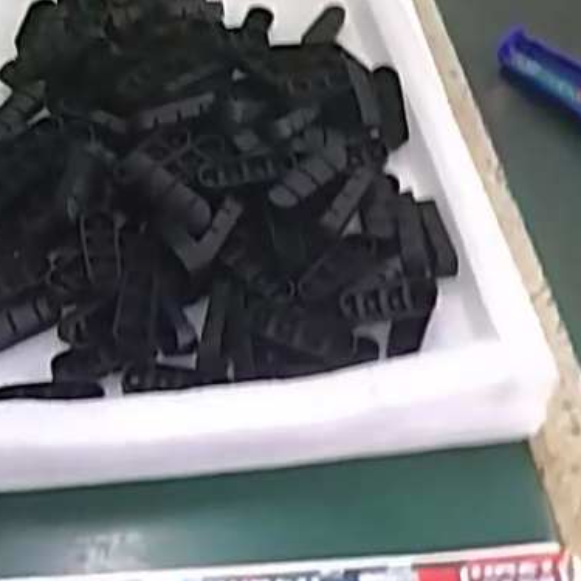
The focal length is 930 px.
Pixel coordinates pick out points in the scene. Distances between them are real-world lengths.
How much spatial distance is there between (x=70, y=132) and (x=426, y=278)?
194 millimetres

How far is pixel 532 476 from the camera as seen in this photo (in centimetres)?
43.1

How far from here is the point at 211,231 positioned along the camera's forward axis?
43.9cm

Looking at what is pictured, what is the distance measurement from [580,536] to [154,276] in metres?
0.214

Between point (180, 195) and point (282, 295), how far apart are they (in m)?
0.067

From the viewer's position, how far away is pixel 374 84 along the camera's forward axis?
1.715 feet

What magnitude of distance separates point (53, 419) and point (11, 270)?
85mm

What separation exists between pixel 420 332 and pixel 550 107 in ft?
0.778

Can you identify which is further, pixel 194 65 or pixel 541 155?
pixel 541 155

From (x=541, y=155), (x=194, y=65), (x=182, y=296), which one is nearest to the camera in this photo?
(x=182, y=296)

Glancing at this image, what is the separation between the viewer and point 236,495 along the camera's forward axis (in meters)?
0.412

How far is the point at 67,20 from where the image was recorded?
530 mm

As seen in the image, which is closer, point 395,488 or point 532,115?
point 395,488

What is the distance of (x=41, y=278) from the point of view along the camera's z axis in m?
0.417

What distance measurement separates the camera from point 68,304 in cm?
41.3

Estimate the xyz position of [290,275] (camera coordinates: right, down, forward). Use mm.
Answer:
(0, -8, 428)

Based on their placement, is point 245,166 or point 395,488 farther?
point 245,166

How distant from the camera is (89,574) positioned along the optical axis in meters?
0.378

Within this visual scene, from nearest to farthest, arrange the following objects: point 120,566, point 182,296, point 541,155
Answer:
point 120,566 → point 182,296 → point 541,155

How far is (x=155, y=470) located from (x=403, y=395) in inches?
4.32

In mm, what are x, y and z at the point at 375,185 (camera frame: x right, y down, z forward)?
(41, -52, 455)

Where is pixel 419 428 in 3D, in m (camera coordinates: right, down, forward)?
(0.055, 0.059, 0.421)

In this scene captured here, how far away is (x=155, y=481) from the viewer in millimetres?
406
